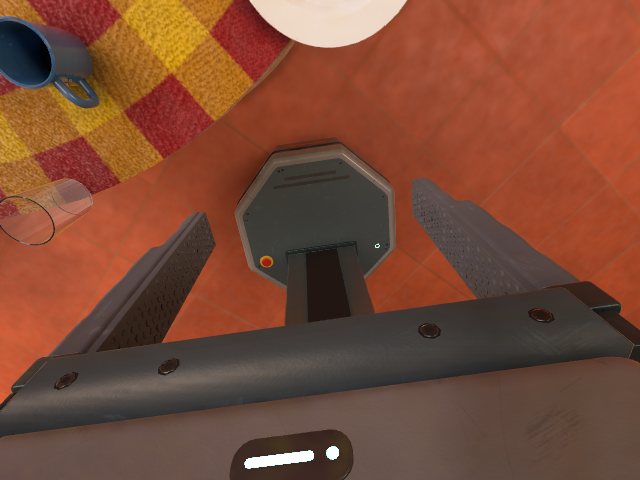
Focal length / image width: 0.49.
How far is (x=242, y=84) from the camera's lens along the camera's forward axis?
45.7 centimetres

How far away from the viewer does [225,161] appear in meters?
1.269

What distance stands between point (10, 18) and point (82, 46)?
0.252 ft

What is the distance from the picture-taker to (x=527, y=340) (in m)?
0.065

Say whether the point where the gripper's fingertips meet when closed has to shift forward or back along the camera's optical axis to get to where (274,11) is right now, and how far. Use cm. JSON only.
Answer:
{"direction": "forward", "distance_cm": 19.8}

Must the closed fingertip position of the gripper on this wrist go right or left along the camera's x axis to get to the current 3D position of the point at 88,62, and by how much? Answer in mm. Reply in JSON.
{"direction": "left", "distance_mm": 295}

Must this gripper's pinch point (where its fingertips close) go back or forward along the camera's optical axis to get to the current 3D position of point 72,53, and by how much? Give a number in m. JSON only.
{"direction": "forward", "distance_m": 0.186}

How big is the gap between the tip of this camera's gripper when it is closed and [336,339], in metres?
0.140

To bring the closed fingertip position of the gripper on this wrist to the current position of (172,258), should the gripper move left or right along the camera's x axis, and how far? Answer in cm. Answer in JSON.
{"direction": "left", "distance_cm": 6.3}

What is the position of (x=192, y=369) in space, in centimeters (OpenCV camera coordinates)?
(-2.8, 2.8, 7.2)

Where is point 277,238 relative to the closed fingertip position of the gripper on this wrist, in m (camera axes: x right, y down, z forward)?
(-0.143, 0.012, 0.933)

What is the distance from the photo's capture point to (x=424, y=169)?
1.326 metres

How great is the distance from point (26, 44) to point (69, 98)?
9.3 centimetres

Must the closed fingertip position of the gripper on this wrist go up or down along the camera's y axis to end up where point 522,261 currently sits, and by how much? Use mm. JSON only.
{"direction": "down", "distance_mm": 24}

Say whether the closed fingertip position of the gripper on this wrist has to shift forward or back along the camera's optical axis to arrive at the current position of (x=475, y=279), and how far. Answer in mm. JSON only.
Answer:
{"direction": "back", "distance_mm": 81}

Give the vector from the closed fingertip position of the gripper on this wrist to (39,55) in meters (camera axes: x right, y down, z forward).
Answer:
(-0.357, -0.222, 0.215)

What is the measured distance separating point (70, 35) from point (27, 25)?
0.205 feet

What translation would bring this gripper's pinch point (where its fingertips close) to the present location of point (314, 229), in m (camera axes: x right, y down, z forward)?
(-0.013, -0.019, 0.925)

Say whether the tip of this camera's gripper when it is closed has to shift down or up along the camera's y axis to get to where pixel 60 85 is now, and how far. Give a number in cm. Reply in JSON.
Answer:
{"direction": "up", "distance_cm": 16.5}

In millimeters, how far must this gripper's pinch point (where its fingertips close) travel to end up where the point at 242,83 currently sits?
336
